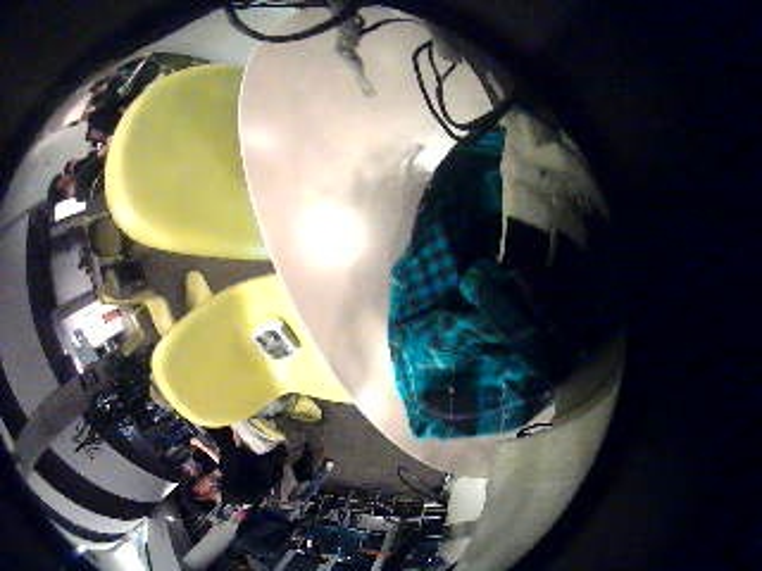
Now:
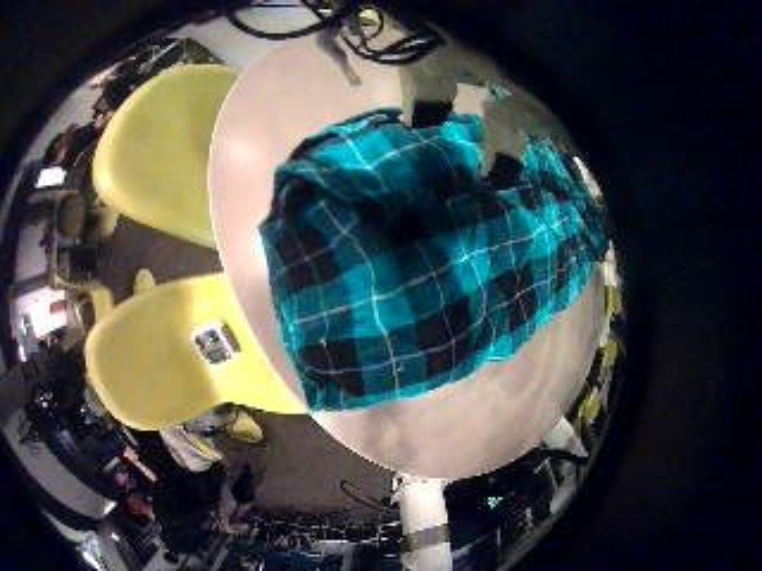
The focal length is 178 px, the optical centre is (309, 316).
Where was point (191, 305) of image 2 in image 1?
[249, 308]
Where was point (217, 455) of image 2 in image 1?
[280, 437]
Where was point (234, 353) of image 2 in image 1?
[295, 348]
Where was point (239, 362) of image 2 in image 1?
[300, 357]
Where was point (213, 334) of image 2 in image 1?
[273, 333]
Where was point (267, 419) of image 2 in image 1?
[326, 401]
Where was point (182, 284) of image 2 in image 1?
[238, 289]
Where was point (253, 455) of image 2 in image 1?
[311, 434]
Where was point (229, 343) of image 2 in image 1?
[290, 340]
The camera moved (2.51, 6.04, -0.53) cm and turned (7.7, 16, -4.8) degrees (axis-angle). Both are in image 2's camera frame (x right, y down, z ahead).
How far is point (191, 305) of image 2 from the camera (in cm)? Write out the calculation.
Same point in image 1: (249, 308)
Lens distortion: too large to triangulate
Estimated depth: about 53.8 cm
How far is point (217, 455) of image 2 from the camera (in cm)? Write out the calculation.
Same point in image 1: (280, 437)
Lens distortion: too large to triangulate
Estimated depth: about 85.0 cm
